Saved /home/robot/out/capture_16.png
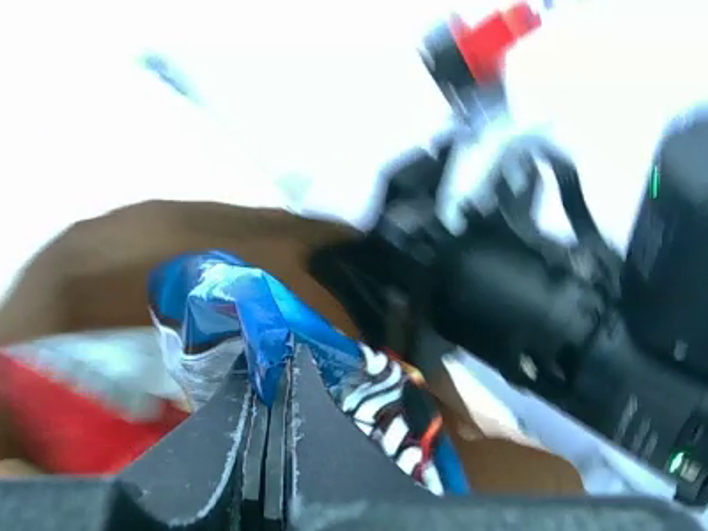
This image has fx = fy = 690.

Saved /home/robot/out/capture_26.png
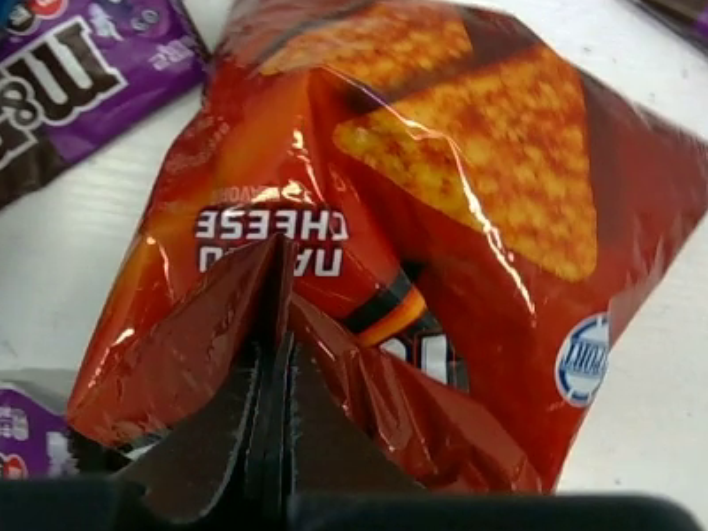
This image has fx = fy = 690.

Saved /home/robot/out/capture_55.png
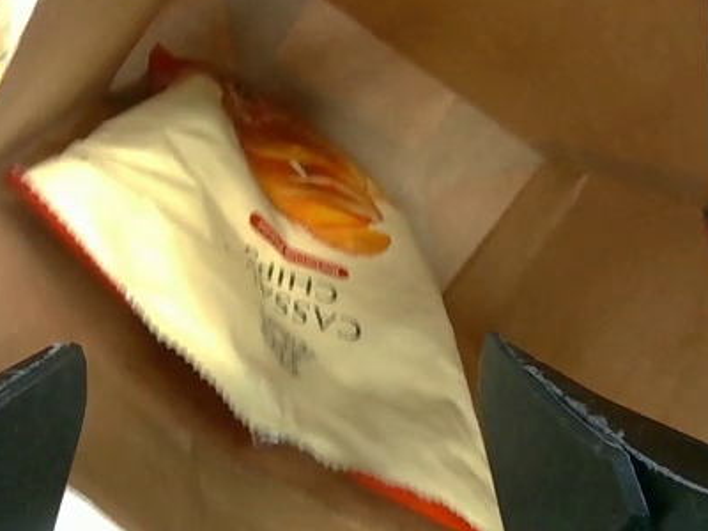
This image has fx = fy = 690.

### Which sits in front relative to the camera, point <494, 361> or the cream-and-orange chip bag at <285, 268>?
Point <494, 361> sits closer.

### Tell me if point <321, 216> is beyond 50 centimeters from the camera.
No

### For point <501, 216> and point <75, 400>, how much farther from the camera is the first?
My estimate is 27.7 centimeters.

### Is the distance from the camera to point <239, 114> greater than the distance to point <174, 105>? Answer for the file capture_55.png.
Yes

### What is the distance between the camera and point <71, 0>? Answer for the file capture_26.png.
Looks like 20.2 centimeters.

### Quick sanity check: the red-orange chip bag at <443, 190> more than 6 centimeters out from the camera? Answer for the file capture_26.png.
Yes

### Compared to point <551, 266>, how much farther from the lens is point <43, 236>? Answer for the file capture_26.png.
7.0 centimeters behind.

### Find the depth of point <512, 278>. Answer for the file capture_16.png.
Its depth is about 25.2 centimeters.

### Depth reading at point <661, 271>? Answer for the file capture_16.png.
Roughly 19.4 centimeters from the viewpoint.

